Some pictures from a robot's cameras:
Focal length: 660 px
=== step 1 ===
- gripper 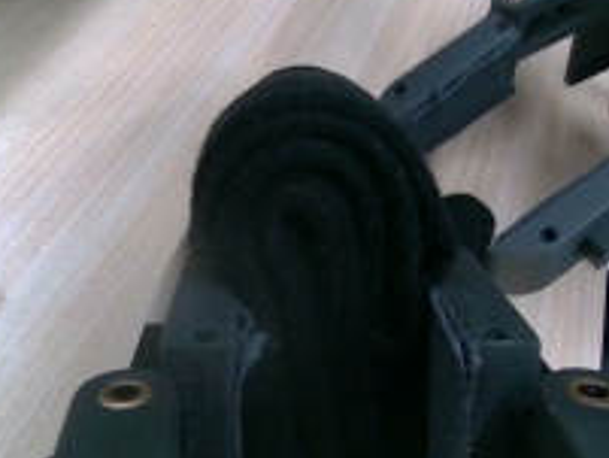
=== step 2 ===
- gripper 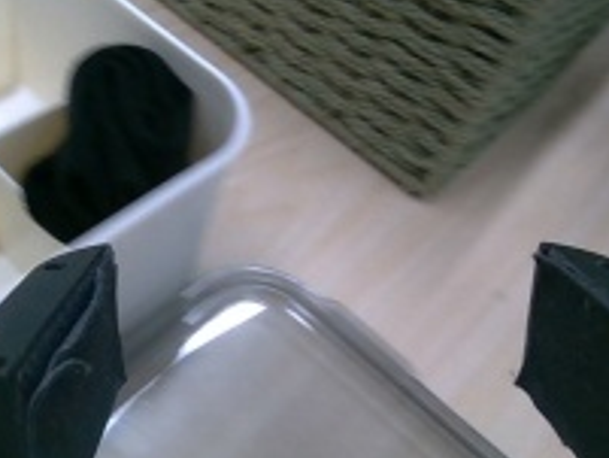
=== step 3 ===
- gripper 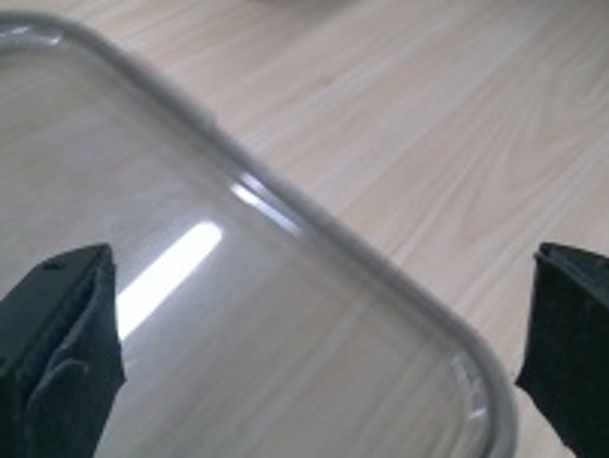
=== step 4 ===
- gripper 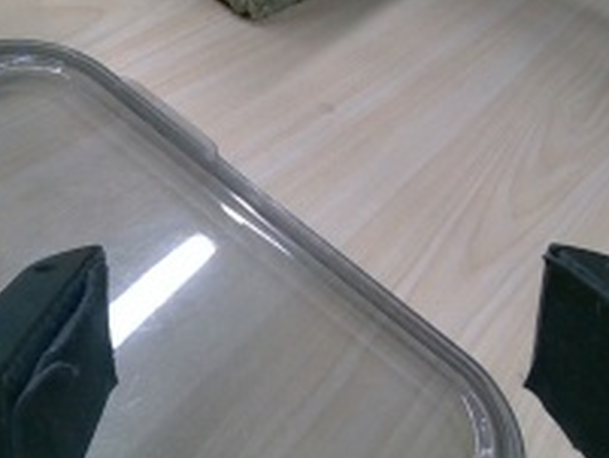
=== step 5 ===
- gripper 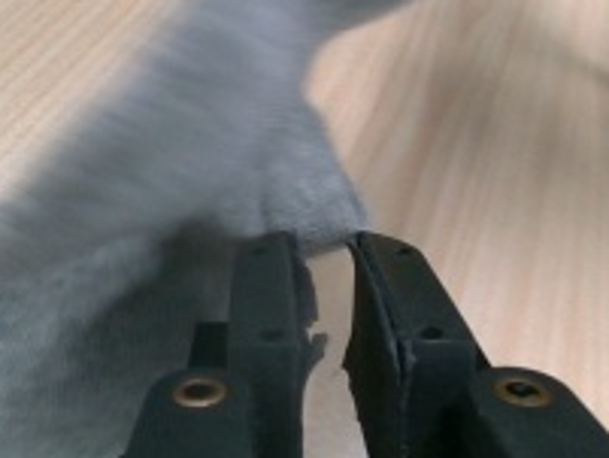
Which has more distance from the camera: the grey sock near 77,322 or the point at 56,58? The farther one is the point at 56,58.
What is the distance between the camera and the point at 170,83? 11.7 cm, roughly.
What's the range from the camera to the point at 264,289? About 8.3 cm.
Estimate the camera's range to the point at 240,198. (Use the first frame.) 8.7 cm, roughly.
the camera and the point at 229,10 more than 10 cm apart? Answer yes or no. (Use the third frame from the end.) Yes
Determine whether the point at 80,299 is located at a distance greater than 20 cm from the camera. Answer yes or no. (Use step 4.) No
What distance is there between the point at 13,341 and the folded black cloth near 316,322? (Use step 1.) 6.1 cm
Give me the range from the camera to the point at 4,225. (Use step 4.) It's roughly 17.1 cm from the lens.
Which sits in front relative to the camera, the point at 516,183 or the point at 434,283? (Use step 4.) The point at 434,283, by the look of it.
